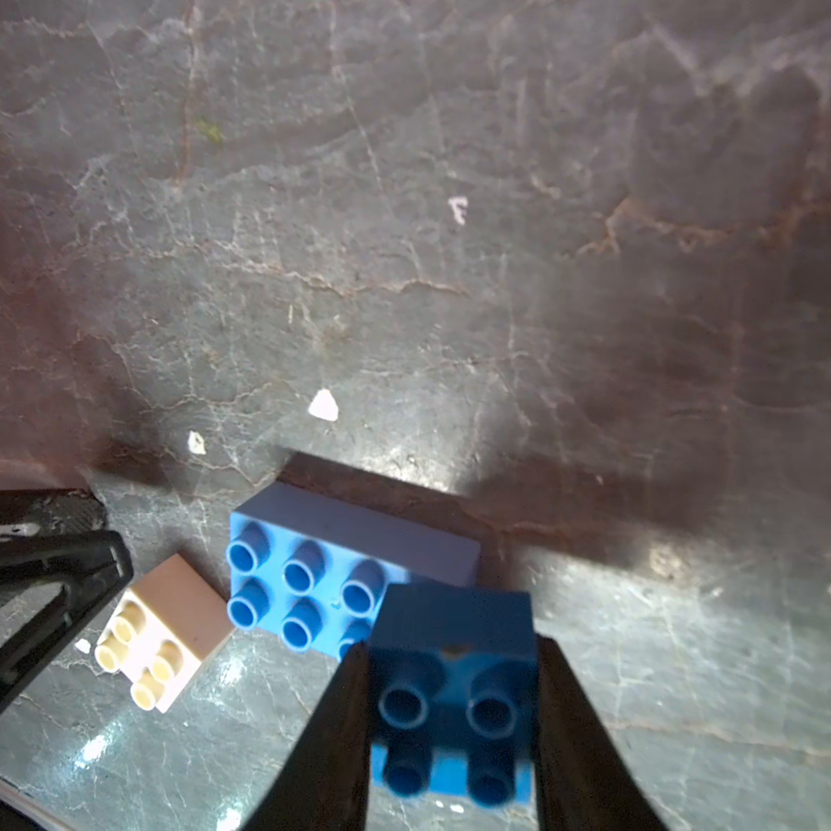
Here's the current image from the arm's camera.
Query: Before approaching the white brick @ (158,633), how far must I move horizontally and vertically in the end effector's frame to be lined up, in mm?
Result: 87 mm to the left, 34 mm down
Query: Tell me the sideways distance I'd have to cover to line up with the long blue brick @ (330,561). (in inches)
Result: 1.1 in to the left
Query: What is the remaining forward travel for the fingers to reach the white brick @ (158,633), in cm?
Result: 3.6 cm
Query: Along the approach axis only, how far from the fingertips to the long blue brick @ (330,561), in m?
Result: 0.026 m
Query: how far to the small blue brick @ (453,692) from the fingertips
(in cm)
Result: 0.8 cm
